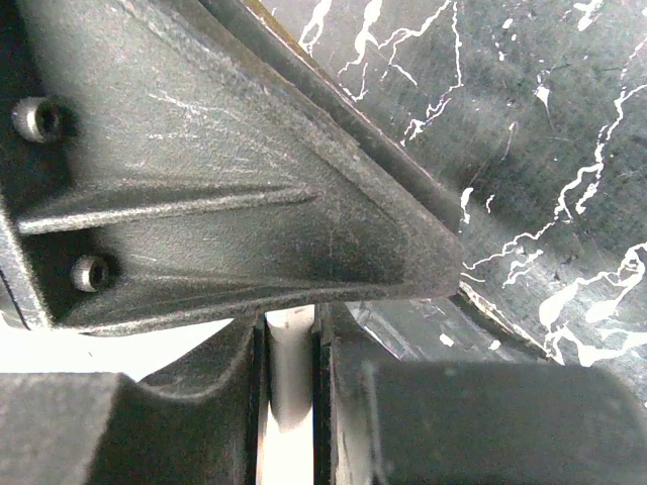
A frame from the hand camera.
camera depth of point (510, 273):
22.0 cm.
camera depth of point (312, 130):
7.3 cm.
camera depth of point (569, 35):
17.7 cm.
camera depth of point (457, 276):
8.7 cm.
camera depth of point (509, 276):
22.0 cm.
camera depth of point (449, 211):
9.5 cm.
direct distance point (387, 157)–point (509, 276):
15.6 cm.
